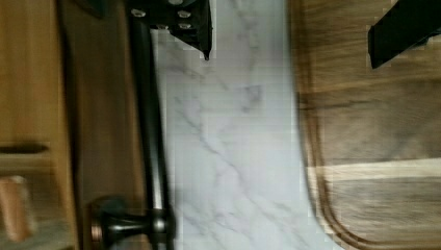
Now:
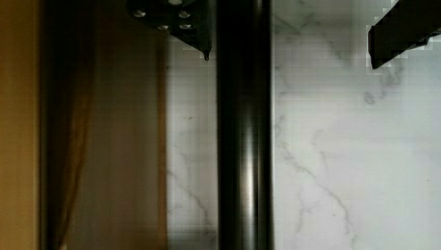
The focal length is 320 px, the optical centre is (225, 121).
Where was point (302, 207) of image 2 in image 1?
[215, 173]
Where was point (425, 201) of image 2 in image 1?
[282, 164]
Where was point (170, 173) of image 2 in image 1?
hidden
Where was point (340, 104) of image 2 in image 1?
[231, 115]
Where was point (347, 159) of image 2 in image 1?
[237, 145]
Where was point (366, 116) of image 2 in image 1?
[245, 120]
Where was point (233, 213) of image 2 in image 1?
[148, 163]
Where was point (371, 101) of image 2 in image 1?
[246, 111]
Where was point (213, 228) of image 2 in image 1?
[170, 189]
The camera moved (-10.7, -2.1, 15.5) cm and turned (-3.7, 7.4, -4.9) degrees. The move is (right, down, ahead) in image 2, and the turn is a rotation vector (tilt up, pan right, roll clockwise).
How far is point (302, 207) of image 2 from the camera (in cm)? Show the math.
Same point in image 1: (215, 173)
Lens distortion: small
With the camera's turn undone = (215, 173) rotated by (3.7, -7.4, 4.9) degrees = (170, 150)
Shift in x = 170 - 302 = -132 px
Pixels from centre = 170 - 225 = -55 px
Depth = (focal length * move right - pixels from centre * move ahead) / shift = (320 * (-10.7) - (-55) * 15.5) / (-132) = (-3424 - (-852.5)) / (-132) = -2571.5 / (-132) = 19.5 cm
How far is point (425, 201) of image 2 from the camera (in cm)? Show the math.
Same point in image 1: (282, 164)
Lens distortion: small
With the camera's turn undone = (282, 164) rotated by (3.7, -7.4, 4.9) degrees = (237, 146)
Shift in x = 237 - 425 = -188 px
Pixels from centre = 237 - 225 = 12 px
Depth = (focal length * move right - pixels from centre * move ahead) / shift = (320 * (-10.7) - 12 * 15.5) / (-188) = (-3424 - 186) / (-188) = -3610 / (-188) = 19.2 cm
